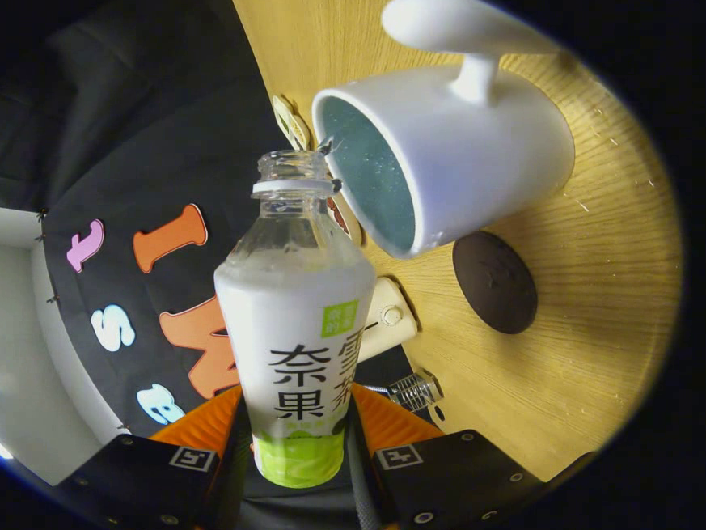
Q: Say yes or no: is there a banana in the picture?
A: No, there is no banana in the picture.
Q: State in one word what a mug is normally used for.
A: Drinking
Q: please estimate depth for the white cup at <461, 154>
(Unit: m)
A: Around 0.080 meters.
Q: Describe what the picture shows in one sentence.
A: A gripper with orange and black fingers holds an open plastic bottle with a white and green label near a white mug on a wooden surface, with colorful letters on a black cloth behind.
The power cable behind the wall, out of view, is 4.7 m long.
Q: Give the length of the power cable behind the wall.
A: The power cable behind the wall is 4.7 m long.
